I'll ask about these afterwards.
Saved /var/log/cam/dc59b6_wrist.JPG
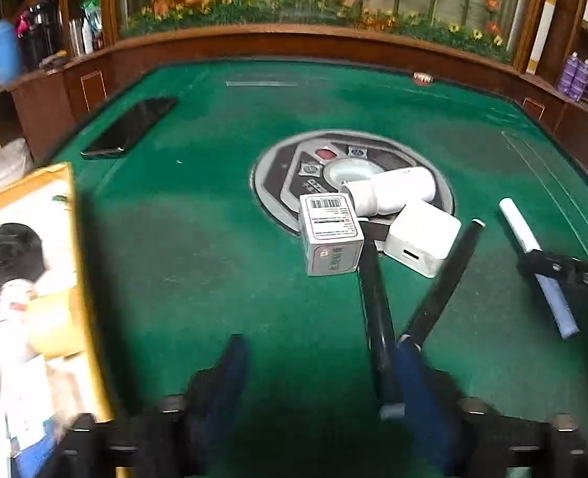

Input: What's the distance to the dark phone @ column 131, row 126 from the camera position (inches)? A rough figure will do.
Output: 14 inches.
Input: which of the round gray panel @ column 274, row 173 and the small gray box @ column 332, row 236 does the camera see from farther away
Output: The round gray panel.
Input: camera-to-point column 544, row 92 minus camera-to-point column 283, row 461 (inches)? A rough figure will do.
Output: 33 inches.
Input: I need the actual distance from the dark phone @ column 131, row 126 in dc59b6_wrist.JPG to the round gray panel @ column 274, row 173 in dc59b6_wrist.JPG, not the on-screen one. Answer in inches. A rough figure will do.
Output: 9 inches.
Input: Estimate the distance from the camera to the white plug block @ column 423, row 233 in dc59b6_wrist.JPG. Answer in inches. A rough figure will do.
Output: 8 inches.
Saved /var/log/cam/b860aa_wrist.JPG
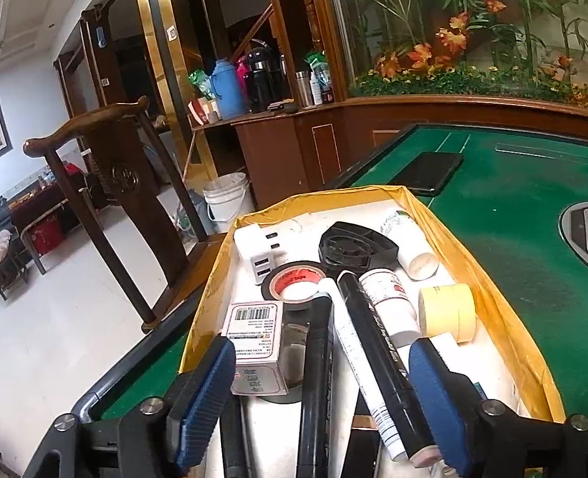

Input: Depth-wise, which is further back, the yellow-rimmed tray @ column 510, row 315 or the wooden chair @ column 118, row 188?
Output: The wooden chair.
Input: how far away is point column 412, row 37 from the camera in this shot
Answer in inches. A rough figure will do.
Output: 44 inches.
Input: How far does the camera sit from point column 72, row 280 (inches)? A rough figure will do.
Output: 89 inches.
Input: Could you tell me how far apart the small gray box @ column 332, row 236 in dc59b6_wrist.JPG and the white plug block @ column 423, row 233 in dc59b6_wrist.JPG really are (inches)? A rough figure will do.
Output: 3 inches.
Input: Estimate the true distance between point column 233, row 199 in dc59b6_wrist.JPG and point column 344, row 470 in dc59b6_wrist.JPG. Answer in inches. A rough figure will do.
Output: 9 inches.
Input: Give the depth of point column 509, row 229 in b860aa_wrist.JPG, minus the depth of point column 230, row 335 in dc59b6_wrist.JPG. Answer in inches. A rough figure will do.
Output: 4 inches.
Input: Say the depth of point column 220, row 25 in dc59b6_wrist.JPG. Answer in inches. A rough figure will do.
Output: 42 inches.
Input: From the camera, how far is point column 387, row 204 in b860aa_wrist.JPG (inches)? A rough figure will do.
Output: 12 inches.
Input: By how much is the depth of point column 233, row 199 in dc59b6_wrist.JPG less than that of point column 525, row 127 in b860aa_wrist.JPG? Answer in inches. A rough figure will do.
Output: 28 inches.
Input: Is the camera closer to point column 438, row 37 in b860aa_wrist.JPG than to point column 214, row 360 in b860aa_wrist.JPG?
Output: No.
